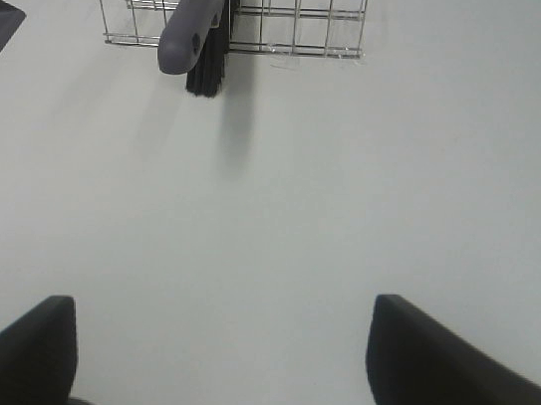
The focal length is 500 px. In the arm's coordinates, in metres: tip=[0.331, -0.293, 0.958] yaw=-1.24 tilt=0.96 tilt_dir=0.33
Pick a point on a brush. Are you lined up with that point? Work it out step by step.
Brush: pixel (196, 23)
Where the gripper would land, going straight down: below the picture
Gap right in the picture: about -0.015 m
Gap up in the picture: about 0.283 m
Picture right, in the arm's axes = (cos(yaw), sin(yaw)) = (cos(-1.24), sin(-1.24)) = (0.325, -0.946)
Picture up, in the arm's axes = (-sin(yaw), cos(yaw)) = (0.946, 0.325)
Move = gap right * picture right + gap up * picture up = -0.015 * (0.325, -0.946) + 0.283 * (0.946, 0.325) = (0.263, 0.106) m
New position = tip + move = (0.331, -0.293) + (0.263, 0.106) = (0.594, -0.187) m
Distance to move = sqrt(0.263^2 + 0.106^2) = 0.284 m
Lined up (within 0.02 m)? 0.284 >= 0.02, so no
